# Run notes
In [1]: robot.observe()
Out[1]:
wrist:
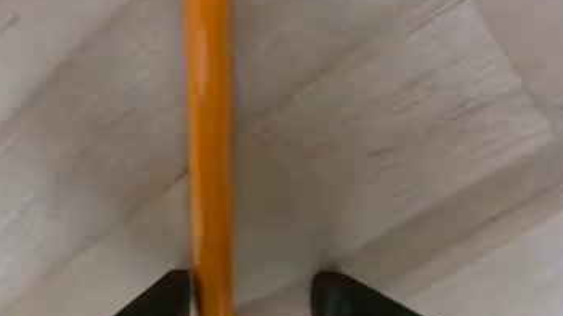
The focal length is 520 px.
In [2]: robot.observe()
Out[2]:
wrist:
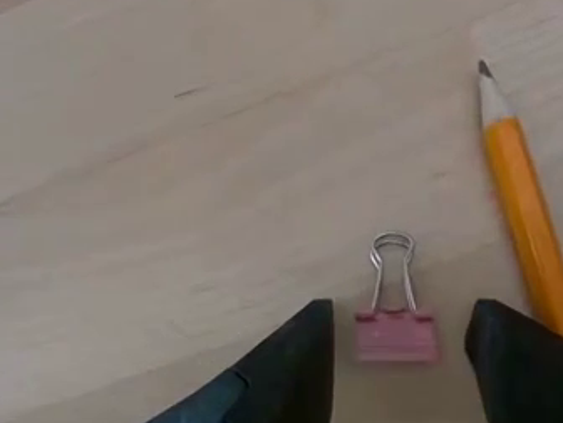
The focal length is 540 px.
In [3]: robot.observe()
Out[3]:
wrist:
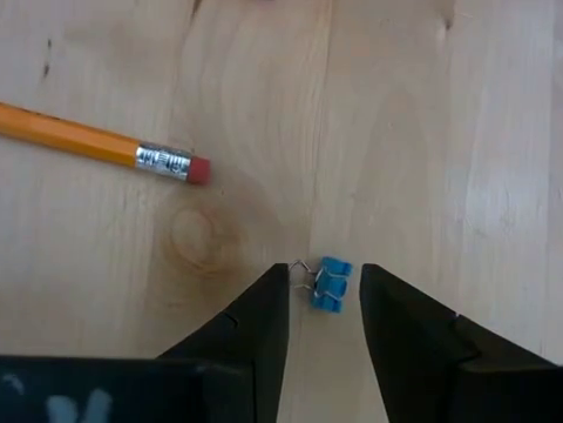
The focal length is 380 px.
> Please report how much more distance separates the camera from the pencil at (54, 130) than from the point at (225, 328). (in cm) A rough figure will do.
3 centimetres
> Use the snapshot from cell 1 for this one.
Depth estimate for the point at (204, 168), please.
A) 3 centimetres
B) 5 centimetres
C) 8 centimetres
C
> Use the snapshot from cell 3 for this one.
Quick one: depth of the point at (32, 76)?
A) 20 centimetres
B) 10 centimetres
B
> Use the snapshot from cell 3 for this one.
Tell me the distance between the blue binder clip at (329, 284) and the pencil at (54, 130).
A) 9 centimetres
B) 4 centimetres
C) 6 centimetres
A
